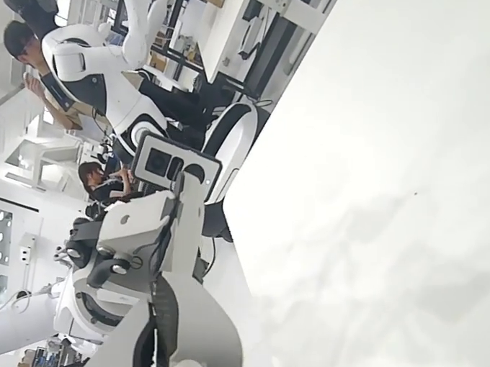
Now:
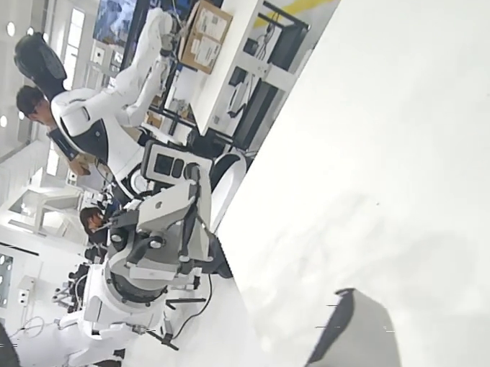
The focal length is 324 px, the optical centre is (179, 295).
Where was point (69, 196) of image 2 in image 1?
[68, 147]
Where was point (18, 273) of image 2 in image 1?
[18, 230]
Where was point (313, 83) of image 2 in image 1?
[347, 27]
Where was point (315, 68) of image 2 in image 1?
[350, 6]
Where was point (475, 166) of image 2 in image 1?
out of view
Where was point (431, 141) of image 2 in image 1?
out of view
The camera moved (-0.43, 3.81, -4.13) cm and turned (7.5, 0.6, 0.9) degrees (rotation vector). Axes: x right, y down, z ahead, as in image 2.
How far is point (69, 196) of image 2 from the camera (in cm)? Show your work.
Same point in image 1: (68, 147)
Lens distortion: small
Without the rotation = (68, 147) rotated by (-7.5, -0.6, -0.9) degrees = (68, 197)
Parallax in x = 68 - 69 = -1 px, too small to triangulate
Estimated depth ≈ 498.1 cm
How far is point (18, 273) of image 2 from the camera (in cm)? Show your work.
Same point in image 1: (18, 230)
Lens distortion: small
Without the rotation = (18, 230) rotated by (-7.5, -0.6, -0.9) degrees = (16, 276)
Parallax in y = 276 - 273 = 3 px, too small to triangulate
Estimated depth ≈ 472.0 cm
